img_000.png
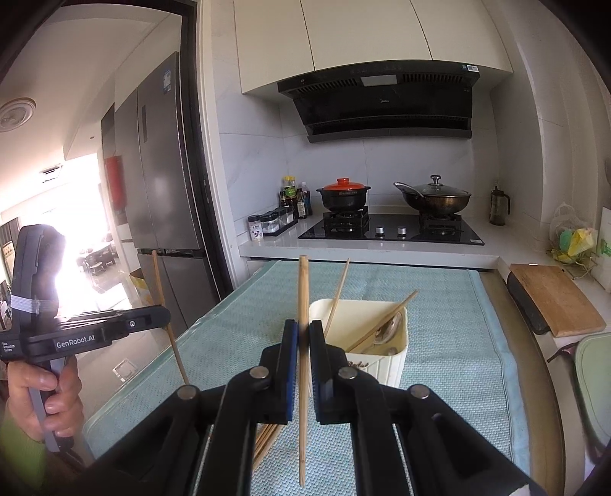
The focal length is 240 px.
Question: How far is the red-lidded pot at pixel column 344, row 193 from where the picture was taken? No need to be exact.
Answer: 975mm

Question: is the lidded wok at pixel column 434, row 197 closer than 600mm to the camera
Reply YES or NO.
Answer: NO

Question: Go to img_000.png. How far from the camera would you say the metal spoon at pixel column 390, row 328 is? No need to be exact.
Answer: 355mm

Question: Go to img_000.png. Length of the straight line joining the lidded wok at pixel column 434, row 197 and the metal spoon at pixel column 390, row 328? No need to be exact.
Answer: 653mm

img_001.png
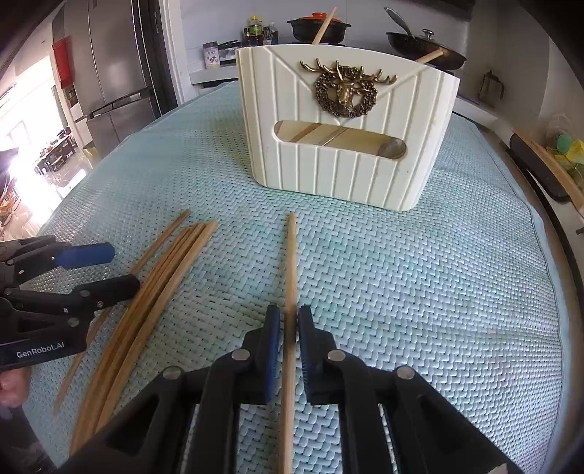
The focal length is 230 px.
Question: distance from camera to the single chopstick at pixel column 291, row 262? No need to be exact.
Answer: 146mm

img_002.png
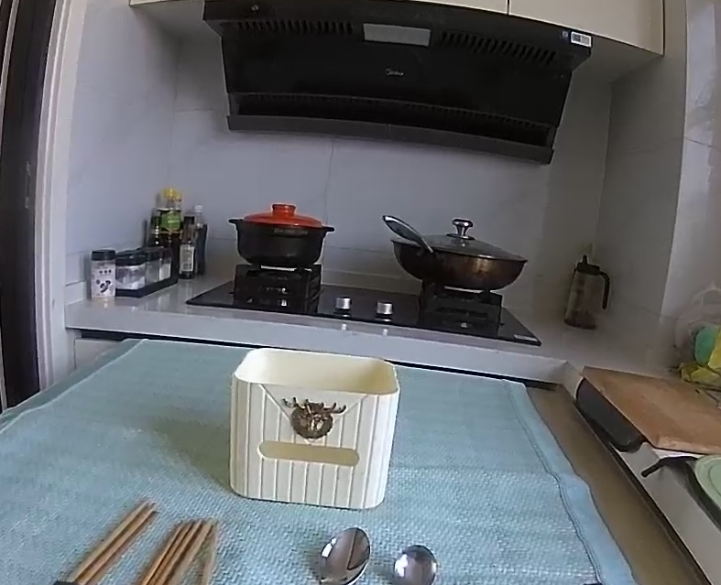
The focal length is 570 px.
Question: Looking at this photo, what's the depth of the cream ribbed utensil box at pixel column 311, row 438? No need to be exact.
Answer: 527mm

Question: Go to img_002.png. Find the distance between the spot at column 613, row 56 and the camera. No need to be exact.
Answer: 1254mm

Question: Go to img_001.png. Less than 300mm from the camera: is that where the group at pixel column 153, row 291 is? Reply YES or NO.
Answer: YES

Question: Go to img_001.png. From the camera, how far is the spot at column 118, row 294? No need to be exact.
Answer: 120mm

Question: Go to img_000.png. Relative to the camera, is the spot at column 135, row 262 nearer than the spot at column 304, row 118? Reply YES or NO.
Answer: NO

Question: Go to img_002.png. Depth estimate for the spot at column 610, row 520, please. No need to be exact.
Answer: 563mm

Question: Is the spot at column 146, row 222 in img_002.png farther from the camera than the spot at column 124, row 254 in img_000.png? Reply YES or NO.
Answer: NO

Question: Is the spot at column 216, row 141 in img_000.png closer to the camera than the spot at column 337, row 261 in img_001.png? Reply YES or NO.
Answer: NO

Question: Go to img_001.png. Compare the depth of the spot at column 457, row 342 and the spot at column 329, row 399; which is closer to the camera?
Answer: The spot at column 329, row 399

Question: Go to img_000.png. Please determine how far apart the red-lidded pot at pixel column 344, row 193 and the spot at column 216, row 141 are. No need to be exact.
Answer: 588mm

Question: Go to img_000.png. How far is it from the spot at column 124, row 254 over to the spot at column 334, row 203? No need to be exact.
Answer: 2633mm

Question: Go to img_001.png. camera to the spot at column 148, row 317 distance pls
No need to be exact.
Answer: 124mm

